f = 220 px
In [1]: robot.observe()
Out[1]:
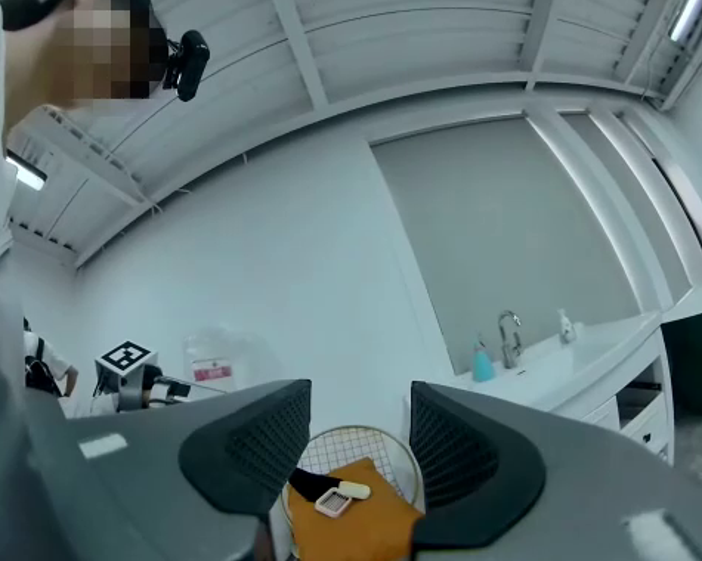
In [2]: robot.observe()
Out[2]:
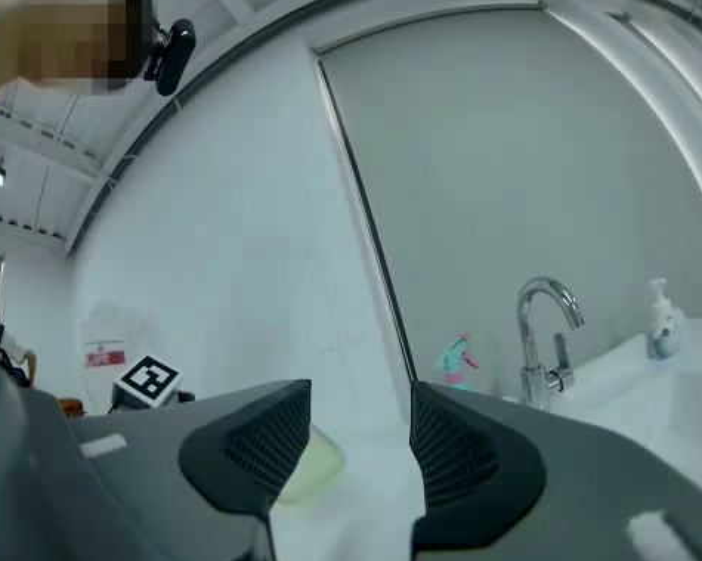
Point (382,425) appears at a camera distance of 0.4m.
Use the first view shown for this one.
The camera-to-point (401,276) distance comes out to 1.1m.
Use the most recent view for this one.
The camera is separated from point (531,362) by 0.3m.
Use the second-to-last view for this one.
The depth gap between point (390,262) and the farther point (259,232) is 0.2m.
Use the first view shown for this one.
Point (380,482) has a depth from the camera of 0.7m.
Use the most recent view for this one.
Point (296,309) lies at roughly 0.5m from the camera.
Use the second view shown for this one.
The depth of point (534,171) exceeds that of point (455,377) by 0.2m.
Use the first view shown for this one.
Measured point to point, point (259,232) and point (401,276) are 0.9m apart.
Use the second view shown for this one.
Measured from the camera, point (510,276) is 0.5m away.
